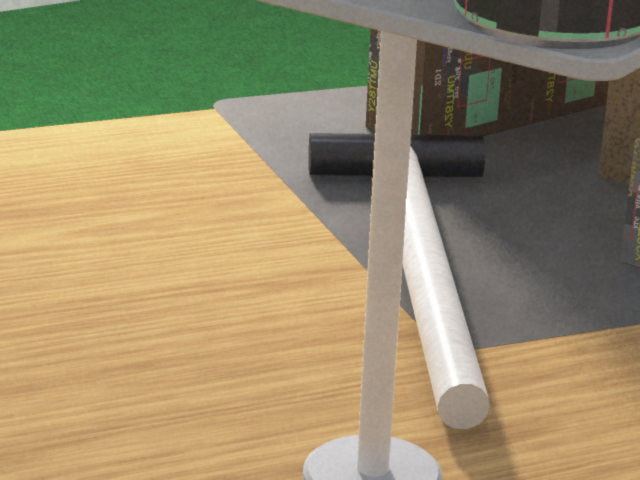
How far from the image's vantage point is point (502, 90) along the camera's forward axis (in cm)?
120.2

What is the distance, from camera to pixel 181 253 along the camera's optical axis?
101.7cm

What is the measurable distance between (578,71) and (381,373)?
0.653 feet

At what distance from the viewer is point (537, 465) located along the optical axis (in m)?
0.820

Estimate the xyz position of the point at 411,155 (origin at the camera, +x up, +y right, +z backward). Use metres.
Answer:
(0.052, 0.057, -1.105)

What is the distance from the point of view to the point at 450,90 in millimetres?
1172

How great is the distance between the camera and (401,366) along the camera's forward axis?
90.3 cm

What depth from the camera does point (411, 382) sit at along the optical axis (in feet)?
2.913

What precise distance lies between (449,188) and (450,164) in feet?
0.051

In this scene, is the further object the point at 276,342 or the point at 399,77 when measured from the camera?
the point at 276,342

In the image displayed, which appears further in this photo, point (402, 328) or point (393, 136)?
point (402, 328)

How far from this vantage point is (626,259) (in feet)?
3.364

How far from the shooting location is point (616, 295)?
0.988 metres

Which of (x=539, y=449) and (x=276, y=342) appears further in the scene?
(x=276, y=342)

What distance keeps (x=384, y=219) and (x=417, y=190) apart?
1.023ft

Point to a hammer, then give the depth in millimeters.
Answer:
[425, 259], 961 millimeters

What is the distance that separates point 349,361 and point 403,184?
0.626 feet

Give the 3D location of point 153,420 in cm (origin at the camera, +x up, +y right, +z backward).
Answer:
(-8.6, -7.9, -84.4)
